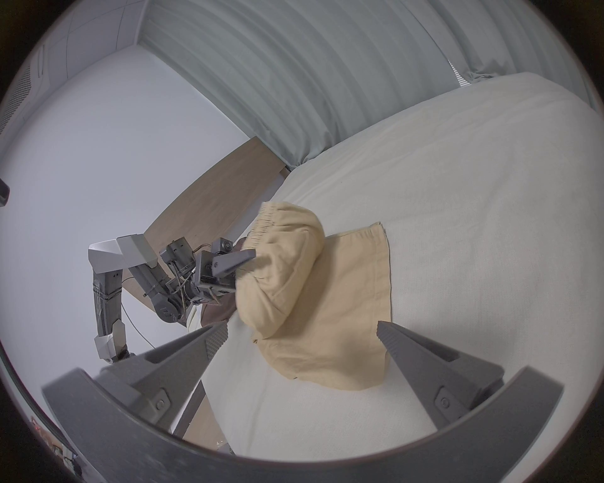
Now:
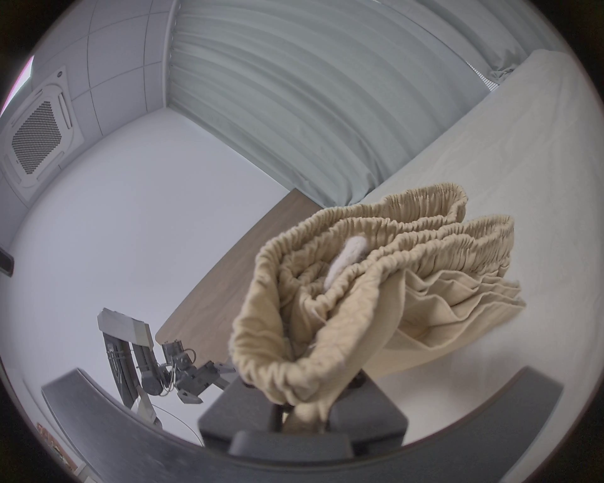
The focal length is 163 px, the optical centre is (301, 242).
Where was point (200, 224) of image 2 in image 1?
[158, 165]
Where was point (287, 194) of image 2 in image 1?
[247, 140]
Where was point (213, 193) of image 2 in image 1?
[173, 134]
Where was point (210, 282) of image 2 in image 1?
[166, 220]
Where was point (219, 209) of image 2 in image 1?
[178, 150]
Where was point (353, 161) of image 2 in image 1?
[315, 119]
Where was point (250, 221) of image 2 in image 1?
[208, 164]
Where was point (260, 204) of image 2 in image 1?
[219, 148]
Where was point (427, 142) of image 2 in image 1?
[386, 115]
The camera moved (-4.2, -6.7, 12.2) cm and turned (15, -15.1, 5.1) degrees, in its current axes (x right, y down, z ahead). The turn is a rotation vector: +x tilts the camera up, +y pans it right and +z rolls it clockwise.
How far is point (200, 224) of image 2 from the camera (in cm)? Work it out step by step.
Same point in image 1: (158, 165)
Lens distortion: too large to triangulate
Depth ≈ 102.3 cm
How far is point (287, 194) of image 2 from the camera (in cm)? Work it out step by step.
Same point in image 1: (247, 140)
Lens distortion: too large to triangulate
Depth ≈ 137.6 cm
